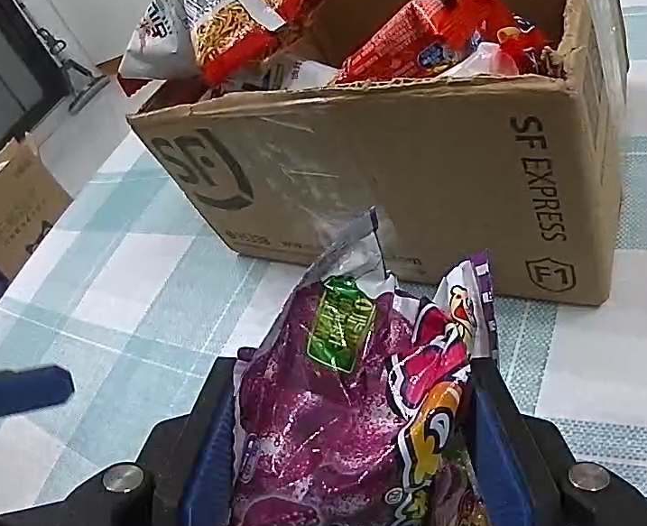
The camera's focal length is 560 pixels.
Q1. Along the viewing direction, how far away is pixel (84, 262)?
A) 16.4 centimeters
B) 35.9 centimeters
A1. B

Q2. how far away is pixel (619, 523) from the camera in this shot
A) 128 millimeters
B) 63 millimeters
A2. B

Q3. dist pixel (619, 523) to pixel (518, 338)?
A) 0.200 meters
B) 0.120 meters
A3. B

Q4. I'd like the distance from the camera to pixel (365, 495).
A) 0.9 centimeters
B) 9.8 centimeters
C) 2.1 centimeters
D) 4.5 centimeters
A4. B

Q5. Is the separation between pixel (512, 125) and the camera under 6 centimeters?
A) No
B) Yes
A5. A

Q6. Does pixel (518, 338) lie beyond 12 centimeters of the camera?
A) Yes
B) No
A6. A

